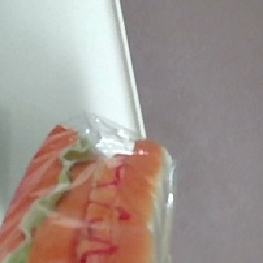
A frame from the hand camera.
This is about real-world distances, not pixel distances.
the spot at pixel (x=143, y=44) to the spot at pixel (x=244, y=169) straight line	11.7 centimeters
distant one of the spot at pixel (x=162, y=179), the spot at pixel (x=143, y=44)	The spot at pixel (x=143, y=44)
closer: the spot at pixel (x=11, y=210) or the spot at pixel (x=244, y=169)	The spot at pixel (x=11, y=210)
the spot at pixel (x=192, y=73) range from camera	36.6 centimeters
